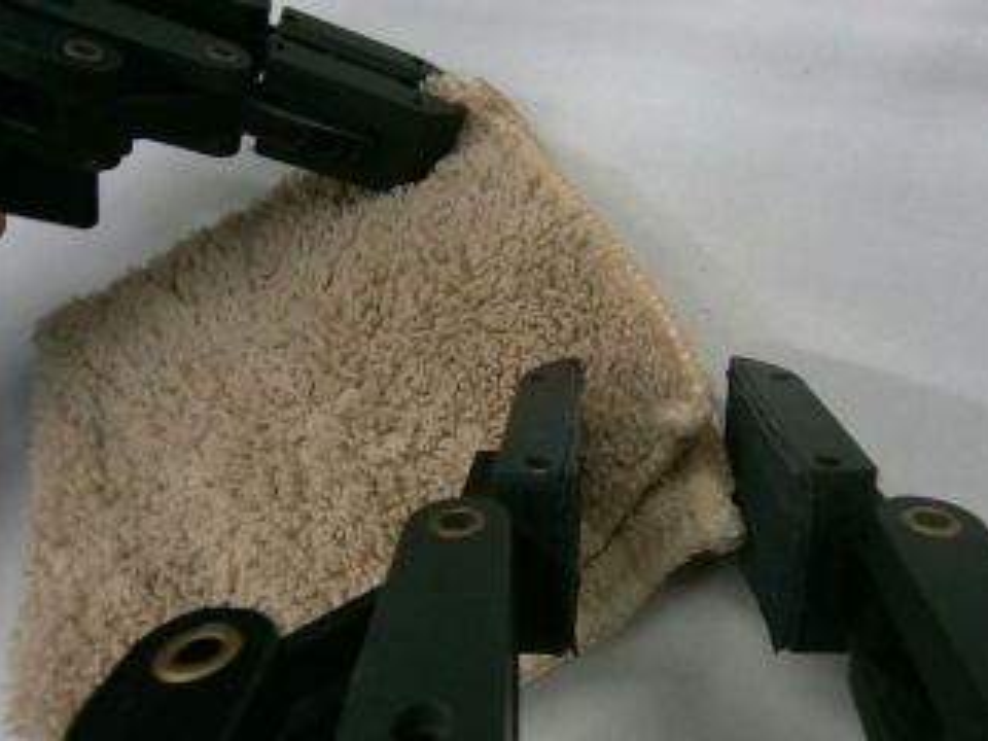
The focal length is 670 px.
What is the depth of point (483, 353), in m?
0.11
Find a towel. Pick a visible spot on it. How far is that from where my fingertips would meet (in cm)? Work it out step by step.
Where the fingertips would meet: at (650, 421), depth ≈ 11.2 cm
Towel: at (316, 384), depth ≈ 12.4 cm
Ahead = object depth − fingertip depth = 12.4 − 11.2 = 1.2 cm
Right of the fingertips ≈ -6.1 cm
Down from the fingertips ≈ -0.6 cm
Total distance = √(ahead² + right² + down²) = √(1.2² + (-6.1)² + (-0.6)²) = 6.2 cm
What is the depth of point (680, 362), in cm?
9.7
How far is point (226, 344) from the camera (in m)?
0.14
